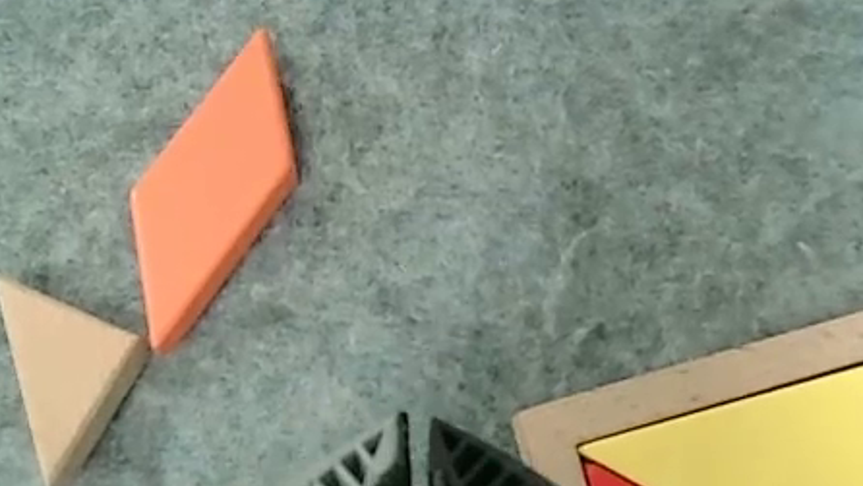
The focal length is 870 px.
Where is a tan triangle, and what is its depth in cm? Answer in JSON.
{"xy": [64, 374], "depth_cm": 17.0}
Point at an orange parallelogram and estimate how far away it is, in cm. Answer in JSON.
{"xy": [213, 192], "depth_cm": 18.0}
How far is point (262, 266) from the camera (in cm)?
18.1
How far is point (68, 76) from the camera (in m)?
0.19
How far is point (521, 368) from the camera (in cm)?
17.5
